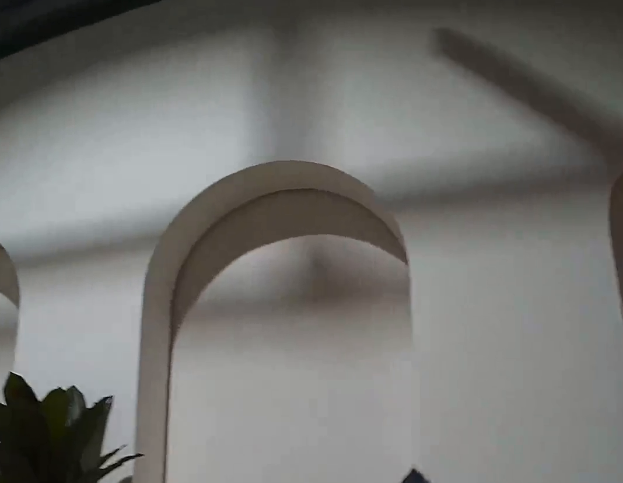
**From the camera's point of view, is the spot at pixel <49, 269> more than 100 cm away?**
Yes

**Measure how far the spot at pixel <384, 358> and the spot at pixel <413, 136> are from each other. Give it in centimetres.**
62.9 cm

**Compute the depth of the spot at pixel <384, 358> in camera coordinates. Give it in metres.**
1.647 m

